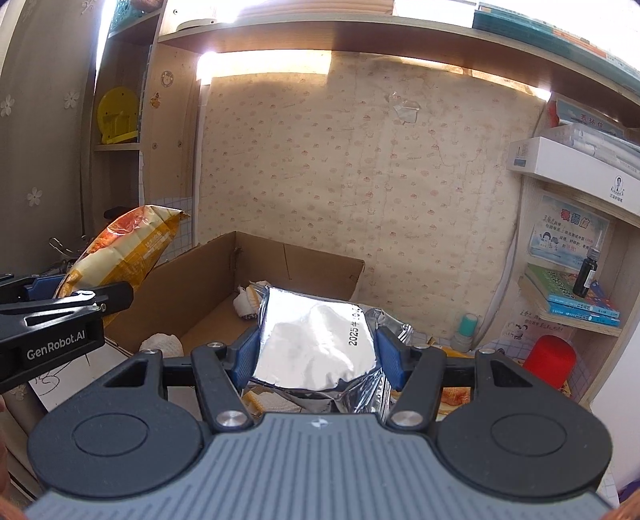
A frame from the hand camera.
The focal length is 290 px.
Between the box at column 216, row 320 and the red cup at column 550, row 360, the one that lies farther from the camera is the box.
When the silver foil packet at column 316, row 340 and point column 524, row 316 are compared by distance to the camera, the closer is the silver foil packet at column 316, row 340.
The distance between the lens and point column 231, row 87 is 47.0 centimeters.
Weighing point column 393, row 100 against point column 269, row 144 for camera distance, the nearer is point column 393, row 100.
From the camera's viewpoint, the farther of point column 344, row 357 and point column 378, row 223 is point column 378, row 223.
